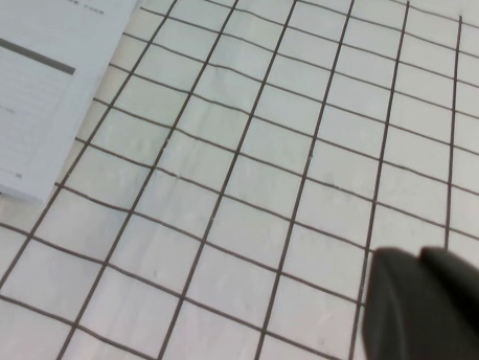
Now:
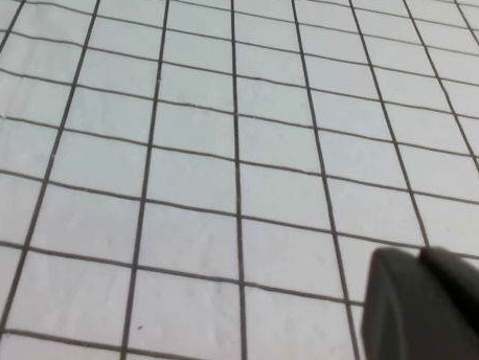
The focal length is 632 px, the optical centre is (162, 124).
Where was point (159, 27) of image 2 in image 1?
[319, 101]
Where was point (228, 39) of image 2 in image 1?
[382, 121]
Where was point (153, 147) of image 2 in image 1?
[295, 223]
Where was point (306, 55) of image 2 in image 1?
[456, 148]
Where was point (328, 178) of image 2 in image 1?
hidden
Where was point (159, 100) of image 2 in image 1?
[307, 178]
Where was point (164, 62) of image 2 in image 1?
[318, 139]
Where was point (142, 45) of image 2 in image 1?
[301, 119]
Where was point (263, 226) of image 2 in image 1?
hidden
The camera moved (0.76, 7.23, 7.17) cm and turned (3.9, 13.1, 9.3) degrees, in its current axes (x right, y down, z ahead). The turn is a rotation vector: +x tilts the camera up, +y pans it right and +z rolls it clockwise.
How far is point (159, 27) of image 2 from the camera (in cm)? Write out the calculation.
Same point in image 1: (319, 101)
Lens distortion: small
Corrected for the turn = (319, 101) rotated by (-3.9, -13.1, -9.3) degrees = (170, 131)
Parallax in y = 131 - 27 = 104 px
Pixels from centre = 131 - 124 = 7 px
Depth = (focal length × move down - pixels from centre × move ahead) / parallax = (632 × 7.23 - 7 × 7.17) / 104 = (4569.36 - 50.19) / 104 = 4519.17 / 104 = 43.5 cm
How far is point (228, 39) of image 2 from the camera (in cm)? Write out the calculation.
Same point in image 1: (382, 121)
Lens distortion: small
Corrected for the turn = (382, 121) rotated by (-3.9, -13.1, -9.3) degrees = (230, 141)
Parallax in y = 141 - 39 = 102 px
Pixels from centre = 141 - 124 = 17 px
Depth = (focal length × move down - pixels from centre × move ahead) / parallax = (632 × 7.23 - 17 × 7.17) / 102 = (4569.36 - 121.89) / 102 = 4447.47 / 102 = 43.6 cm
